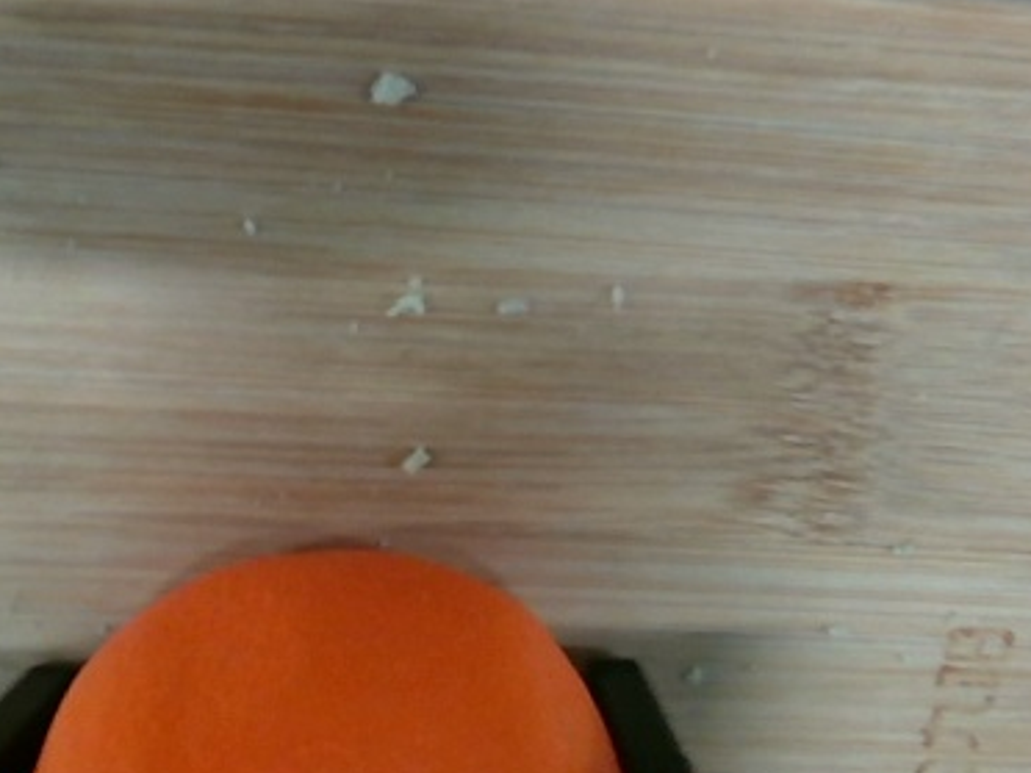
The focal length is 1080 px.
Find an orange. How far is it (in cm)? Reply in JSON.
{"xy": [339, 743], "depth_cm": 10.7}
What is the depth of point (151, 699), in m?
0.11
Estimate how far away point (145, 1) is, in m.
0.12
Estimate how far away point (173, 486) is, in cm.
13.5
